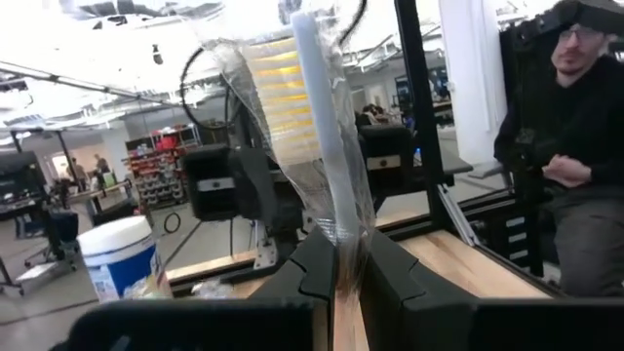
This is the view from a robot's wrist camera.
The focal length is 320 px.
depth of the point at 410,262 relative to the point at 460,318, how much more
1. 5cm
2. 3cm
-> 2
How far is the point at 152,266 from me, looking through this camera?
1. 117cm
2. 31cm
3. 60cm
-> 3
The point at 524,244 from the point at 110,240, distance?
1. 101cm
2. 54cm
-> 1
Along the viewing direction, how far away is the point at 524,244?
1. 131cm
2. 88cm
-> 2
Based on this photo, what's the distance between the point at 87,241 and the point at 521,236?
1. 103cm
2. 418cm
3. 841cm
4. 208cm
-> 1
